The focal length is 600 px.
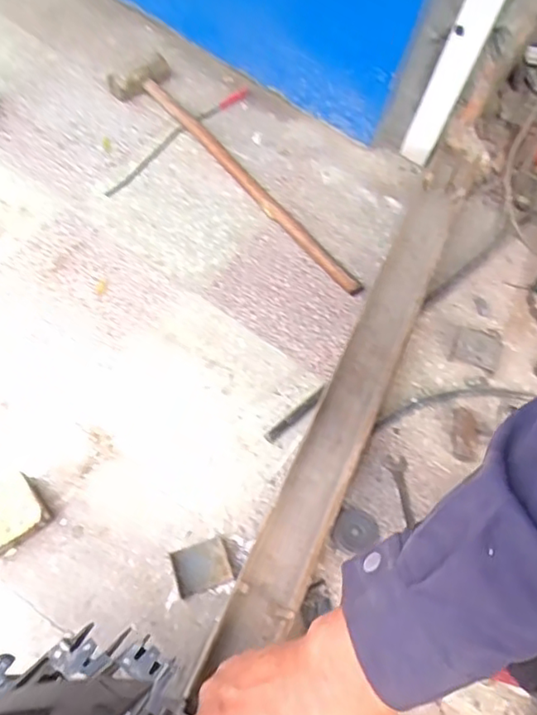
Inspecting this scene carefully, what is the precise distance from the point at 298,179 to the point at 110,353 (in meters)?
0.710

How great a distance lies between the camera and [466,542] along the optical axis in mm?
316

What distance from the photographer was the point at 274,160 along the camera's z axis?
1649 mm

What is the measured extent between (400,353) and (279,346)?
0.912ft

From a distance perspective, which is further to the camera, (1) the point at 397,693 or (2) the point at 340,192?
(2) the point at 340,192

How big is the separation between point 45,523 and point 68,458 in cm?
12.9

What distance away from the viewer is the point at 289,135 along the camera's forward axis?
1.704 m

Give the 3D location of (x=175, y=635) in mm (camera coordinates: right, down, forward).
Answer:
(-169, 500, 1086)

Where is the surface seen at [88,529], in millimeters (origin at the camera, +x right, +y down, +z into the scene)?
(-343, 327, 1145)

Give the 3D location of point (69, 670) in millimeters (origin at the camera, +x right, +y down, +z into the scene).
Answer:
(-164, 258, 496)

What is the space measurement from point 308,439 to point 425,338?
0.396 metres

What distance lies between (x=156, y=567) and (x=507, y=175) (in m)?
1.360

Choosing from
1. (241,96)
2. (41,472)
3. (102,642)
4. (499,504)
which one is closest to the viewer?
(499,504)

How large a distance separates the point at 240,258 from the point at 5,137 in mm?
717

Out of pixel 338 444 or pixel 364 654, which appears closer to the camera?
pixel 364 654

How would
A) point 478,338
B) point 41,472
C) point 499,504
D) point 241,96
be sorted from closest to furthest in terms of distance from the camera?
point 499,504 → point 41,472 → point 478,338 → point 241,96

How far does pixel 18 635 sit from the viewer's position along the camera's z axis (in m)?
1.073

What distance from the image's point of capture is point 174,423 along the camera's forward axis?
1.261 m

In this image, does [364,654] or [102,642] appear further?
[102,642]

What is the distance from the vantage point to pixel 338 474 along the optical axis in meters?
1.232

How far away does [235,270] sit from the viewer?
1.462 meters

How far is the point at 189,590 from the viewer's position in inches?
43.87

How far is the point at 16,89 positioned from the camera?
5.498ft
